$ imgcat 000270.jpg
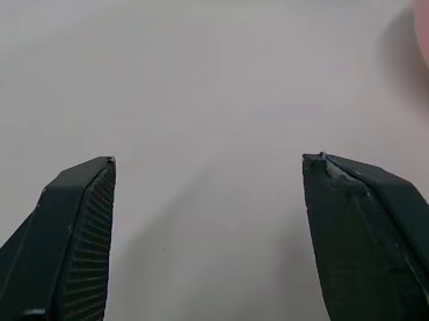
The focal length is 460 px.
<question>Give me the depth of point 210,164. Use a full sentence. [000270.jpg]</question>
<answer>From where the picture was taken, point 210,164 is about 0.185 m away.</answer>
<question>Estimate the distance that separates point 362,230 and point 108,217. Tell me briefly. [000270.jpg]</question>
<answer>Straight-line distance, point 362,230 to point 108,217: 0.047 m.</answer>
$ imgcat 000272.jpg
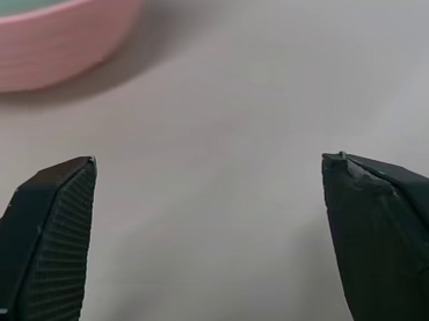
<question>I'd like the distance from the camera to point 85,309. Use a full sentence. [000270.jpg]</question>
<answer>Seen from the camera, point 85,309 lies at a depth of 0.071 m.</answer>
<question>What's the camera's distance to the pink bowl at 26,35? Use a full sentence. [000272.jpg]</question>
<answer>The range from the camera to the pink bowl at 26,35 is 0.163 m.</answer>
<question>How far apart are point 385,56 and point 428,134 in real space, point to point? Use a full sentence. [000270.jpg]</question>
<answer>Going straight from point 385,56 to point 428,134 covers 0.056 m.</answer>
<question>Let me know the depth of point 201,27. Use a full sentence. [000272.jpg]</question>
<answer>Measured from the camera, point 201,27 is 0.253 m away.</answer>
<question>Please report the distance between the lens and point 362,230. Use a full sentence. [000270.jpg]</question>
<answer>Point 362,230 lies at roughly 0.073 m from the camera.</answer>
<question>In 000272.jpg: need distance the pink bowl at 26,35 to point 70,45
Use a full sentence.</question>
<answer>Measured point to point, the pink bowl at 26,35 and point 70,45 are 0.019 m apart.</answer>
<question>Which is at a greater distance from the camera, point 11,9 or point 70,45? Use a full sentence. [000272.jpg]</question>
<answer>Of point 11,9 and point 70,45, the one with the larger depth is point 70,45.</answer>
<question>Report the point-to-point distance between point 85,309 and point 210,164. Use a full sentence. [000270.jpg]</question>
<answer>From point 85,309 to point 210,164 it is 0.118 m.</answer>
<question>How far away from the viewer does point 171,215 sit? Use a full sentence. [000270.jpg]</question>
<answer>The camera is separated from point 171,215 by 0.164 m.</answer>
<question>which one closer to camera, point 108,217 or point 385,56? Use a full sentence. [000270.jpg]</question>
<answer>Of point 108,217 and point 385,56, the one in front from the camera's view is point 108,217.</answer>
